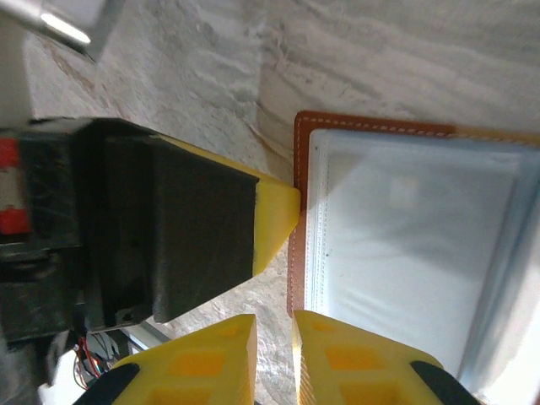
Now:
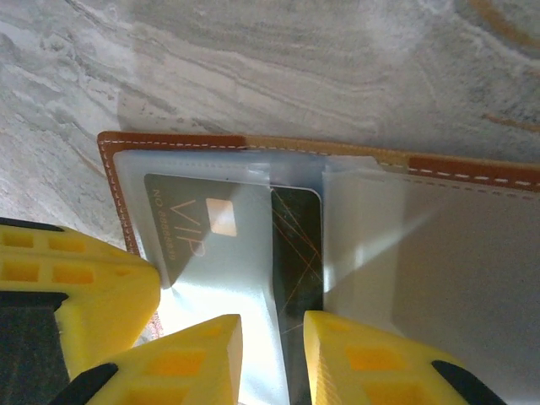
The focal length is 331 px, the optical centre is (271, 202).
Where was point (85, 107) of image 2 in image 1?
[275, 88]
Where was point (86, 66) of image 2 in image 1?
[290, 52]
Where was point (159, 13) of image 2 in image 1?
[391, 11]
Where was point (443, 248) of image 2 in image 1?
out of view
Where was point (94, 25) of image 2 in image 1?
[312, 18]
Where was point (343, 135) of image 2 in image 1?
out of view
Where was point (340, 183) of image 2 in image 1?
out of view
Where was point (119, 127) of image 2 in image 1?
[311, 107]
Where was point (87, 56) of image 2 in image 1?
[294, 44]
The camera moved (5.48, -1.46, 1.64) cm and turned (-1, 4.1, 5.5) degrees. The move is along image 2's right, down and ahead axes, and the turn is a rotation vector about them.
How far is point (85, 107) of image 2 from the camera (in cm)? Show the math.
Match in image 1: (275, 88)
Lens distortion: small
With the camera's turn undone = (275, 88) rotated by (1, -4.1, -5.5) degrees = (240, 82)
Parallax in x = 240 - 85 = 155 px
Pixels from centre = 240 - 271 = -31 px
Depth = (focal length * move right - pixels from centre * move ahead) / parallax = (331 * 5.48 - (-31) * 1.64) / 155 = (1813.88 - (-50.84)) / 155 = 1864.72 / 155 = 12.0 cm
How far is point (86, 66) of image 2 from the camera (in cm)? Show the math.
Match in image 1: (290, 52)
Lens distortion: small
With the camera's turn undone = (290, 52) rotated by (1, -4.1, -5.5) degrees = (252, 45)
Parallax in x = 252 - 86 = 166 px
Pixels from centre = 252 - 271 = -19 px
Depth = (focal length * move right - pixels from centre * move ahead) / parallax = (331 * 5.48 - (-19) * 1.64) / 166 = (1813.88 - (-31.16)) / 166 = 1845.04 / 166 = 11.1 cm
